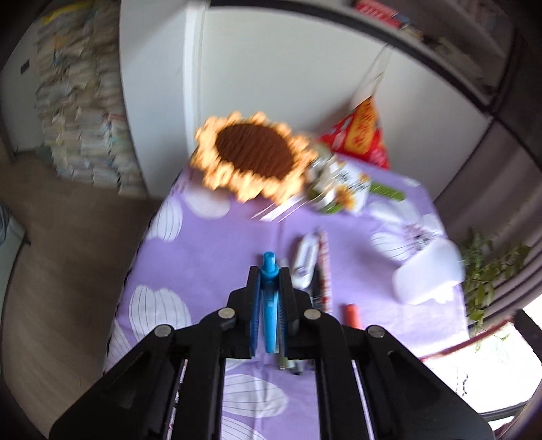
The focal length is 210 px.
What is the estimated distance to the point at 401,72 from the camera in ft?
1.299

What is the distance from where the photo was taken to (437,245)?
0.730ft

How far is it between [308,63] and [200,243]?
52.4 centimetres

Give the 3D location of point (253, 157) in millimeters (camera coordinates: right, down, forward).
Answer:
(-27, -93, 294)

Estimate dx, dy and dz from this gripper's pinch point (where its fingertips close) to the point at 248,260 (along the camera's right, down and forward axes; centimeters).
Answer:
(-3.1, 1.5, 13.3)

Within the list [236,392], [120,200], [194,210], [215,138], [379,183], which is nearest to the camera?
[236,392]

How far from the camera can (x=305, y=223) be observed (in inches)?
12.33

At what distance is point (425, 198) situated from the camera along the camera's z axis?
17.15 inches

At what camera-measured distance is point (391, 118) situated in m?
0.529

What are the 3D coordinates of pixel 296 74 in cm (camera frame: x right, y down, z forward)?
(6.6, -40.5, 46.8)

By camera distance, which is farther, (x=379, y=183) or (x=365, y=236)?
(x=379, y=183)

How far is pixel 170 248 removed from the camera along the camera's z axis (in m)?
0.250

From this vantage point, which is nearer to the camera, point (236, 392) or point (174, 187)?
point (236, 392)

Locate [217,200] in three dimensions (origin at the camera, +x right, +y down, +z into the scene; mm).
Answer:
(-85, -32, 312)

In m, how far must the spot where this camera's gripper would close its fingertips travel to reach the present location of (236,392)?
0.154

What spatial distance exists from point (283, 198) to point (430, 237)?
33.7cm

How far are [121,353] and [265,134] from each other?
1.207 feet

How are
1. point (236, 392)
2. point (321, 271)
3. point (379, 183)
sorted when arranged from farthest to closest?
1. point (379, 183)
2. point (321, 271)
3. point (236, 392)

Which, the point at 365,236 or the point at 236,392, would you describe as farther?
the point at 365,236

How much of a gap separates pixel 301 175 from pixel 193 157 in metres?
0.177

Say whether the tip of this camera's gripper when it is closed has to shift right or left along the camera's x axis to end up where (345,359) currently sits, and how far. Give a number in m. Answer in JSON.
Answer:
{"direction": "right", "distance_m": 0.024}

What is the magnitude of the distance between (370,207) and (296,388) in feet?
1.069

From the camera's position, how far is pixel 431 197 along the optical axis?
30.18 inches

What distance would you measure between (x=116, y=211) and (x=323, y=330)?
3.673 feet

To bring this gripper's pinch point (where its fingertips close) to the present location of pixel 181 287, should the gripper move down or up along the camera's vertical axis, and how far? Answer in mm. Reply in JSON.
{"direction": "down", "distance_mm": 45}

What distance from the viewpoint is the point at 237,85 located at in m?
0.507

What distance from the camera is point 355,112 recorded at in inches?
18.86
